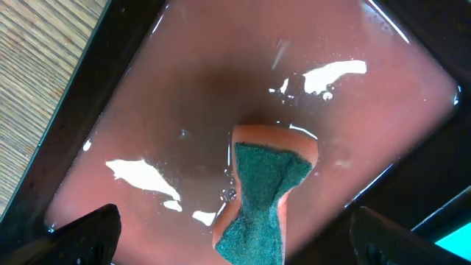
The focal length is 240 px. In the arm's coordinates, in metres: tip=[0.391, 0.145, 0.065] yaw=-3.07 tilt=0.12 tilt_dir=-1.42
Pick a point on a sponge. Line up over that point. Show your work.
Sponge: pixel (274, 152)
Going straight down, the gripper lands at: (235, 167)
Gap right in the image: about 0.021 m
Gap up in the image: about 0.013 m
Image right, in the arm's axes = (cos(yaw), sin(yaw)) = (cos(-3.07), sin(-3.07)) = (-0.997, -0.072)
Image up, in the arm's axes = (-sin(yaw), cos(yaw)) = (0.072, -0.997)
Move = gap right * image right + gap up * image up = 0.021 * (-0.997, -0.072) + 0.013 * (0.072, -0.997) = (-0.020, -0.014) m
New position = tip + move = (0.391, 0.145) + (-0.020, -0.014) = (0.371, 0.131) m
Distance to move = sqrt((-0.020)^2 + (-0.014)^2) = 0.024 m
Lined up already (within 0.02 m)? 0.024 >= 0.02, so no
